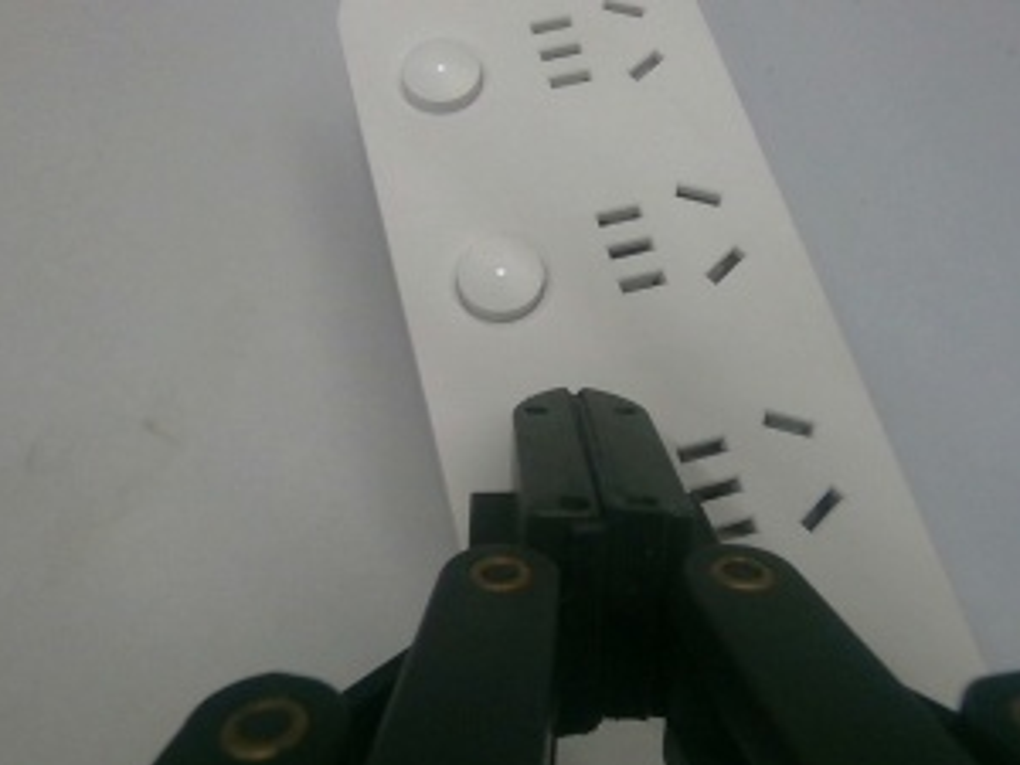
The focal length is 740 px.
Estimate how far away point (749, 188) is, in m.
0.124
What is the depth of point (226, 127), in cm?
16.7
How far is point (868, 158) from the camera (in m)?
0.165
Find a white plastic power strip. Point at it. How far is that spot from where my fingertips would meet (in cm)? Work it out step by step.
Where the fingertips would meet: at (550, 450), depth ≈ 11.2 cm
White plastic power strip: at (600, 260), depth ≈ 12.0 cm
Ahead = object depth - fingertip depth = 12.0 - 11.2 = 0.8 cm
Right of the fingertips ≈ 0.9 cm
Down from the fingertips ≈ -3.0 cm
Straight-line distance = √(ahead² + right² + down²) = √(0.8² + 0.9² + (-3.0)²) = 3.2 cm
